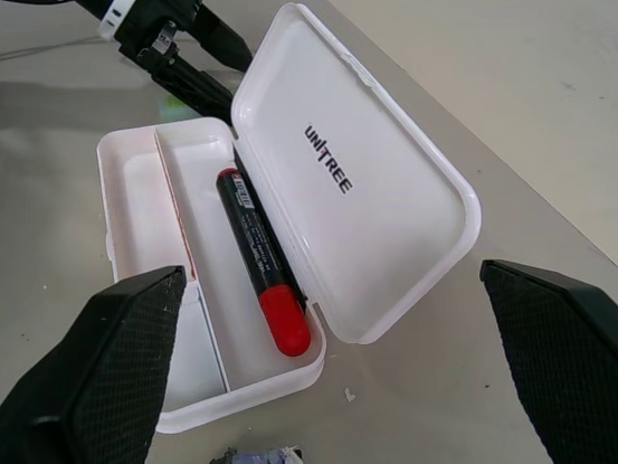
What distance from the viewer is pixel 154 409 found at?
8.0cm

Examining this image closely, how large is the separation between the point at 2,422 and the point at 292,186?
0.655 feet

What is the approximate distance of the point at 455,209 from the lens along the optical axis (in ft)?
0.52

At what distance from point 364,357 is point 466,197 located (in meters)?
0.09

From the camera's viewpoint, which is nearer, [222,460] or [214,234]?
[222,460]

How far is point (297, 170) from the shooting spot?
0.24 metres

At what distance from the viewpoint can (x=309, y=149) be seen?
0.775 feet

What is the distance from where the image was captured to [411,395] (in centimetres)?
19.4

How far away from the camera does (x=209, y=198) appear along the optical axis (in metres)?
0.27

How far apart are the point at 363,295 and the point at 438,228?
4.8 cm

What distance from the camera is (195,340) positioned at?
7.92 inches

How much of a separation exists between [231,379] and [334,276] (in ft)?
0.22

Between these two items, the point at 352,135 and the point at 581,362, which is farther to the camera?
the point at 352,135

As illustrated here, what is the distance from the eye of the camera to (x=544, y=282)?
8.1 centimetres

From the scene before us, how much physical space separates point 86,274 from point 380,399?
0.520 ft

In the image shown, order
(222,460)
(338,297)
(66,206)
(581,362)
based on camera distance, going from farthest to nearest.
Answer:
(66,206) > (338,297) > (222,460) > (581,362)

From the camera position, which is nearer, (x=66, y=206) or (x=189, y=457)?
(x=189, y=457)

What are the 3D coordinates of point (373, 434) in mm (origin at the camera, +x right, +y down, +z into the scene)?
(27, 84, 181)

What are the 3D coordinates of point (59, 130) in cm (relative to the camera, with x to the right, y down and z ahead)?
(-17.3, -7.1, 30.3)

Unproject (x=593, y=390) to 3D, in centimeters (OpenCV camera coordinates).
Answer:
(4.3, 2.4, 6.5)

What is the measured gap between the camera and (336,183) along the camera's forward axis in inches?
8.51

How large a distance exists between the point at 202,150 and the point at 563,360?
262 mm

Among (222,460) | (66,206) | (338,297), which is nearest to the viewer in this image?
(222,460)
